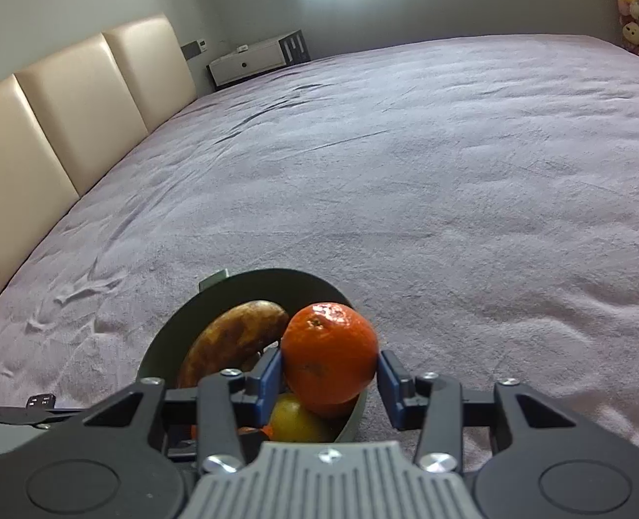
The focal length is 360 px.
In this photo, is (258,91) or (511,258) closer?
(511,258)

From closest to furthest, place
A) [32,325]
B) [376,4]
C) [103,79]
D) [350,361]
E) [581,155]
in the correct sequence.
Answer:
1. [350,361]
2. [581,155]
3. [32,325]
4. [103,79]
5. [376,4]

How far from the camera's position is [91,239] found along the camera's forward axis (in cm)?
76.6

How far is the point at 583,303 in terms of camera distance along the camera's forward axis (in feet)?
0.900

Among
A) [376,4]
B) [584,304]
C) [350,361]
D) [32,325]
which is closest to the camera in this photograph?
[350,361]

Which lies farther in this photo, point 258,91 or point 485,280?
point 258,91

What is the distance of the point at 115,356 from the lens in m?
0.425

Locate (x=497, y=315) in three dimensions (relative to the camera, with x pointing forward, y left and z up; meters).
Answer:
(0.305, -0.161, -0.050)

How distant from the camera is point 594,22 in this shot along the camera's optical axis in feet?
4.667

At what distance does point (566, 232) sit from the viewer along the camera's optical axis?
1.125 feet

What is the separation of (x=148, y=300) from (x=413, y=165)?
0.446 meters

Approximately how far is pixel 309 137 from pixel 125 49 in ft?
3.689

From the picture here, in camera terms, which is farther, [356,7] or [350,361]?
[356,7]

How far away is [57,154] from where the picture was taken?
3.255 feet

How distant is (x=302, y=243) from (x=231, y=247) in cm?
11.4

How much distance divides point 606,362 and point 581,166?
320 mm

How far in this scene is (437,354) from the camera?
29.9cm

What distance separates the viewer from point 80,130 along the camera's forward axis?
42.07 inches

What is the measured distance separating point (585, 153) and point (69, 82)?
1.492 m

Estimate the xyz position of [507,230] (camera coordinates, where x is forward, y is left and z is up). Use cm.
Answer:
(37.7, -21.1, 3.4)

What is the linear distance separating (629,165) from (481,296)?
35.4cm

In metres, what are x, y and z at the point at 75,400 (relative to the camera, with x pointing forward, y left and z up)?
(0.384, 0.325, -0.183)

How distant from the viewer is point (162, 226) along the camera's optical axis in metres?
0.663
